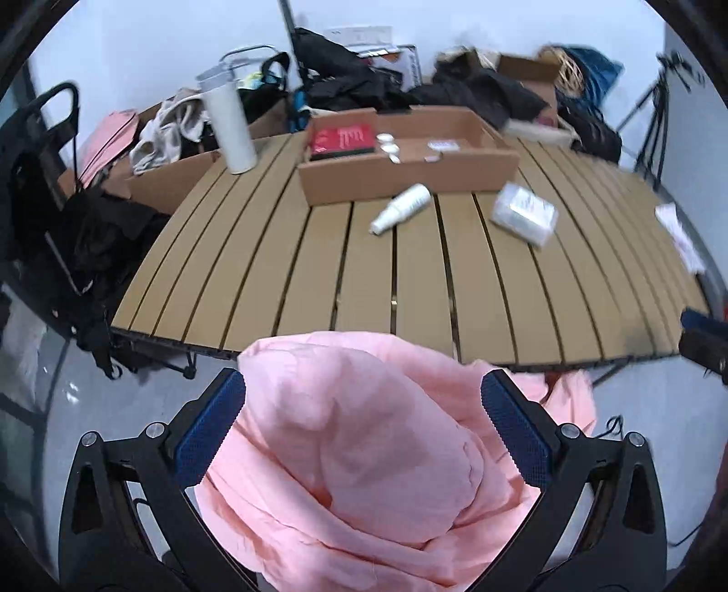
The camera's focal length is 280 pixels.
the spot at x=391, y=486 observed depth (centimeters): 12
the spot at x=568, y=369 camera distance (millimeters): 217
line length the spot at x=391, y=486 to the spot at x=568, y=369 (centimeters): 22
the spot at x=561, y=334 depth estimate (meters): 0.24
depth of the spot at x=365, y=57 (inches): 28
